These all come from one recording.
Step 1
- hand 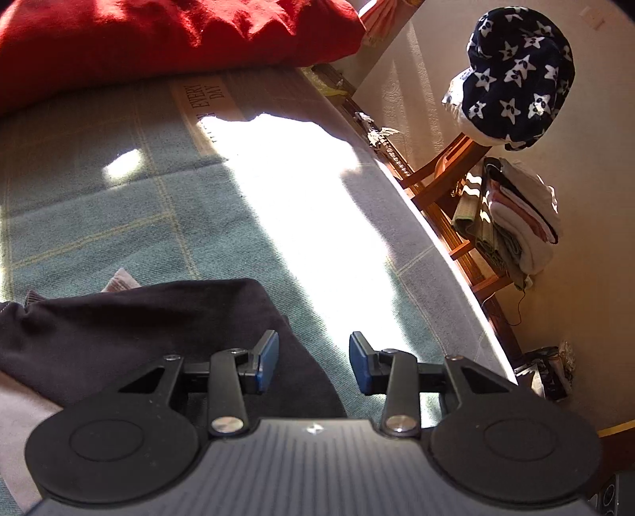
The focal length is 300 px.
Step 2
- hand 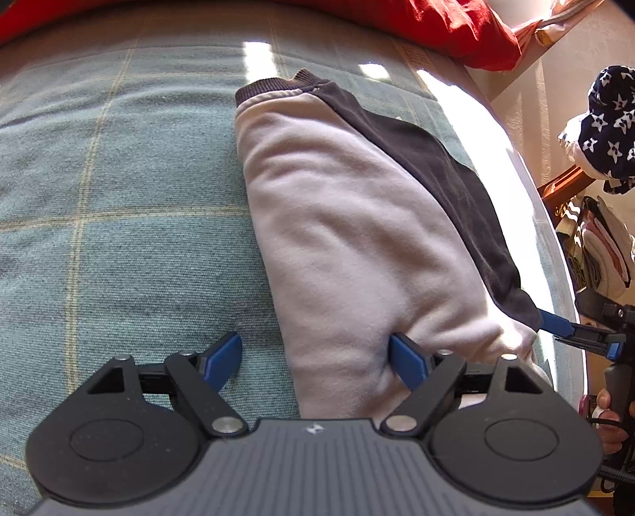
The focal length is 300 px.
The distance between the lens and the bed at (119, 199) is 154 mm.
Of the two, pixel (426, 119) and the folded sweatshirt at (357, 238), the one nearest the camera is the folded sweatshirt at (357, 238).
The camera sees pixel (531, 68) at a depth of 937 mm.
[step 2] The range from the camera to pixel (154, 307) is 141 mm.
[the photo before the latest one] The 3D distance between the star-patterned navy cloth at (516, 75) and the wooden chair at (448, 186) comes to 370 mm.
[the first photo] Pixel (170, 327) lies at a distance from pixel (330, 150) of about 297 mm.
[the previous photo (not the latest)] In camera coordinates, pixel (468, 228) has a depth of 659 mm.
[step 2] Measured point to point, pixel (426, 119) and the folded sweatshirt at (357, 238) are 253 mm apart.
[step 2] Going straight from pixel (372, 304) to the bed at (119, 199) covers 163 mm.
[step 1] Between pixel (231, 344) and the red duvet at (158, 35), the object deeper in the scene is the red duvet at (158, 35).
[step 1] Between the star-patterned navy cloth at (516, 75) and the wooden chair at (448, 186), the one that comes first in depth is the star-patterned navy cloth.
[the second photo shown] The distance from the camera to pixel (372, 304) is 143 mm.
